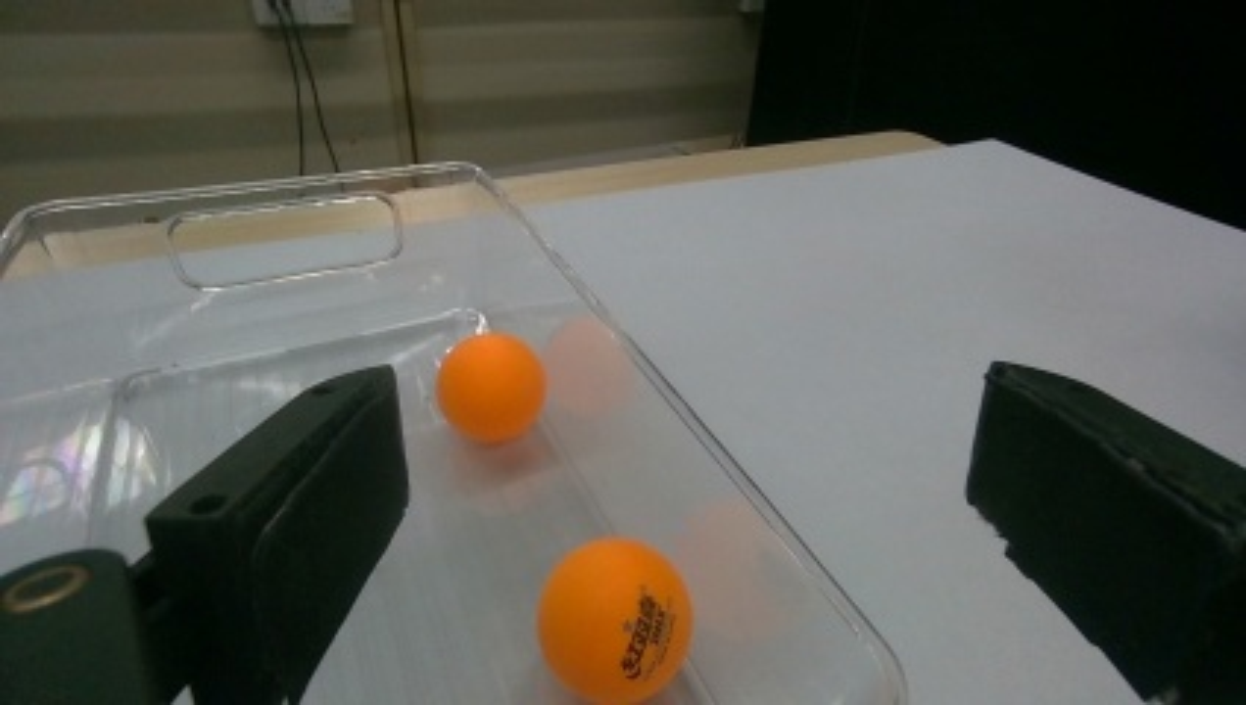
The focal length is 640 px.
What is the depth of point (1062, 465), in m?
0.074
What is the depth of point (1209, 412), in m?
0.298
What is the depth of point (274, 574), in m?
0.061
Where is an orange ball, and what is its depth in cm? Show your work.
Pixel: (615, 606)
Endpoints: (539, 621), (692, 621)
Size in pixels = 692 − 539 = 153 px
Physical size ≈ 3.8 cm
Depth = focal length × physical size / size in pixels = 640 × 3.8 / 153 = 15.9 cm
